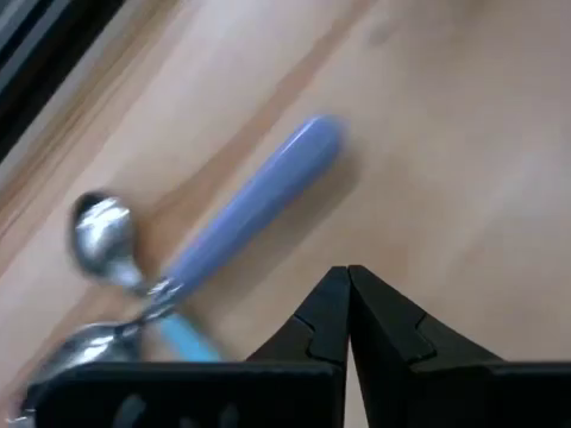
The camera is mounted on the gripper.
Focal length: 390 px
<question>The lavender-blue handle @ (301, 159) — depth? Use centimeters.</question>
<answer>Approximately 14.0cm.</answer>
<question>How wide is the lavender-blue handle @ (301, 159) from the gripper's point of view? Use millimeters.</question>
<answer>It measures about 15mm.</answer>
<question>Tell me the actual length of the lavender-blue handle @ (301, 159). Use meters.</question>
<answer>Somewhere around 0.099m.</answer>
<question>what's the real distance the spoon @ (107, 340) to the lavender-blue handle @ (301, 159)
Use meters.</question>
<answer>That's roughly 0.102m.</answer>
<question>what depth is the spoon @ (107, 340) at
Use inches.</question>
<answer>Estimated at 5.8in.</answer>
